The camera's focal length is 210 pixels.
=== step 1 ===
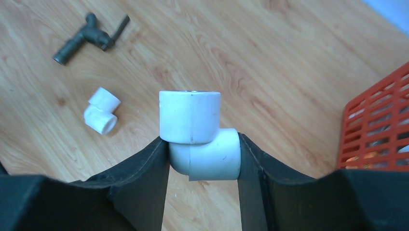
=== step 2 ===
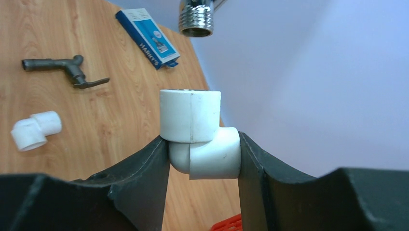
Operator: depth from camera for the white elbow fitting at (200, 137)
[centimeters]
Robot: 11.3
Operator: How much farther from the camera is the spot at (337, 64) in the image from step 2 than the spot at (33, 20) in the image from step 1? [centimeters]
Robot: 19.3
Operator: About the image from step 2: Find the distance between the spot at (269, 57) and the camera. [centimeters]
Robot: 68.3
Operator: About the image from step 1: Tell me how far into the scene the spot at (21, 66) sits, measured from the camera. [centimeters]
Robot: 34.6
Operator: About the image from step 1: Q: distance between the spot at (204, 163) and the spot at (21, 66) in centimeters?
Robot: 39.8
